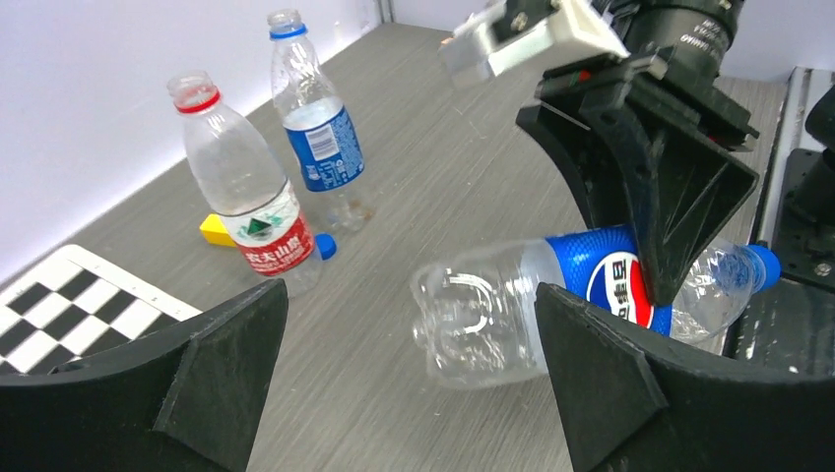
Hey, quick one: is the blue cap at (769, 260) or the blue label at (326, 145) farther from the gripper's fingertips?

the blue label

Can you tell if the blue-labelled bottle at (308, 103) is to the right of your hand?

no

Would the fingertips undershoot the blue-labelled bottle if the gripper advanced 0.4 m?

no

Relative to the photo, should the blue-labelled bottle be pushed down or up so it arrives at the blue cap at (769, 260)?

down

